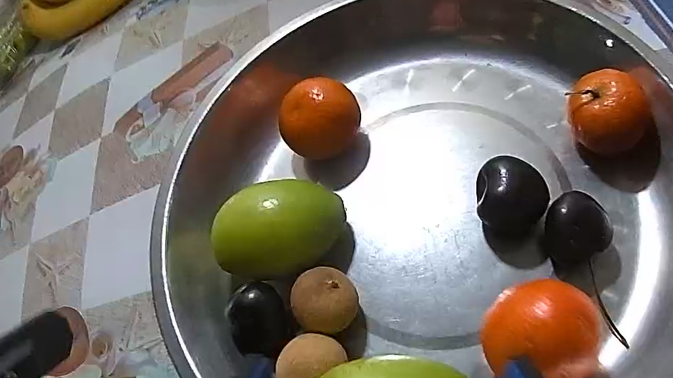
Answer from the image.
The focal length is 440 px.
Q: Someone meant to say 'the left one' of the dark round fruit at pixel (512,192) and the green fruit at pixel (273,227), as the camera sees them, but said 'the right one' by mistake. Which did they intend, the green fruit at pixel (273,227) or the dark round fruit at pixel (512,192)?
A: The green fruit.
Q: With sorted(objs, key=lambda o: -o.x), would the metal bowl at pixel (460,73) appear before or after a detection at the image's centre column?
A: Before.
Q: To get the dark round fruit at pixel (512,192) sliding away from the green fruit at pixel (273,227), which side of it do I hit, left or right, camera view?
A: Left.
